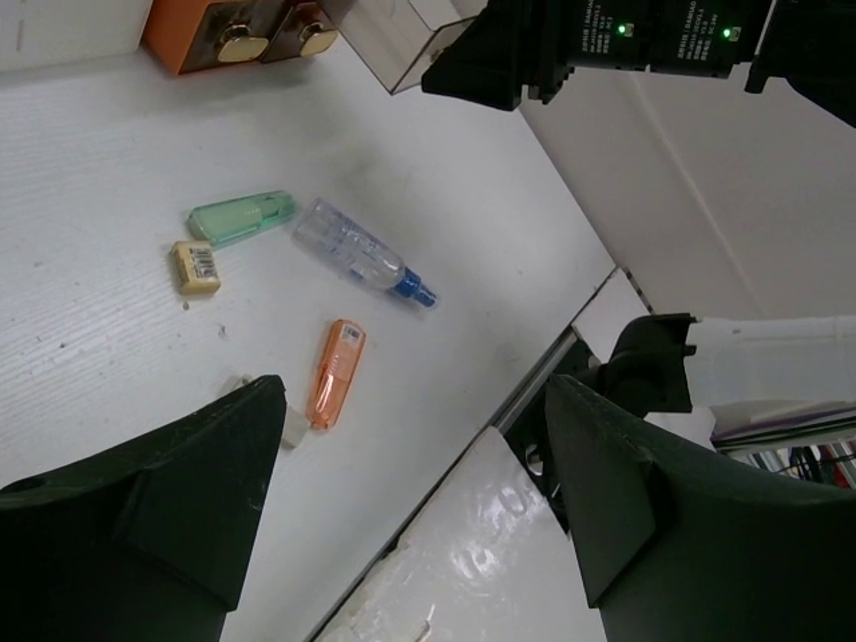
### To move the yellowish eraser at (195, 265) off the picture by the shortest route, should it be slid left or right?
left

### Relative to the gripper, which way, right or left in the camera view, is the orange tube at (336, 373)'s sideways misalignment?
left

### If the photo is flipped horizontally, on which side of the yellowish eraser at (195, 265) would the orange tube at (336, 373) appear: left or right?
left

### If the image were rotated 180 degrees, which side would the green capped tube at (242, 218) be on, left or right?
right

